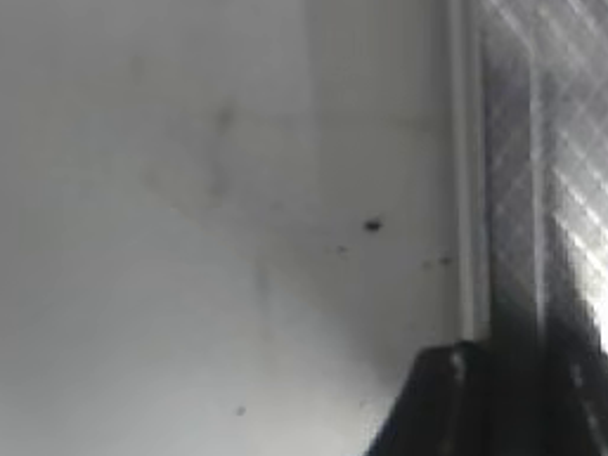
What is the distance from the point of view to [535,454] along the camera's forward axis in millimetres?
114

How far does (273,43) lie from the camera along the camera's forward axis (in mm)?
112

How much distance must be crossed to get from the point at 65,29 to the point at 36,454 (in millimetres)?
47

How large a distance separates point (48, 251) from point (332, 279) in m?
0.029

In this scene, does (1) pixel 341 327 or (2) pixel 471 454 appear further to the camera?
(1) pixel 341 327

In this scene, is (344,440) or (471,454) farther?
(344,440)

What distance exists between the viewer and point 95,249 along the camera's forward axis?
0.124 metres

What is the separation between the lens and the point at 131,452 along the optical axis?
132 mm

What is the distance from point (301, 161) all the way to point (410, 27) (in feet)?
0.057

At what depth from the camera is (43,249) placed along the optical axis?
0.124 meters

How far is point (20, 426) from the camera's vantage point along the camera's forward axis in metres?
0.131

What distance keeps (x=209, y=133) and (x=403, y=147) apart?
0.063 feet

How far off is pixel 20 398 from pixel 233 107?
1.56 inches

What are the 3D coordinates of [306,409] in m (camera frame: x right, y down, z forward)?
(0.000, 0.019, 0.128)

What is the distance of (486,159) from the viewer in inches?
4.28

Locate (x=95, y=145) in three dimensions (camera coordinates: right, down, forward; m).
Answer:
(-0.021, -0.008, 0.120)

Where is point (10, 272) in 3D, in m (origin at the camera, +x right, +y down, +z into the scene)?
(-0.029, 0.004, 0.125)

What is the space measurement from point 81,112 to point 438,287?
4.0 centimetres

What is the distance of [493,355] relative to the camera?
0.116 meters

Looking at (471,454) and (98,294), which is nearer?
(471,454)

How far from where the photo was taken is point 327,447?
13.0cm
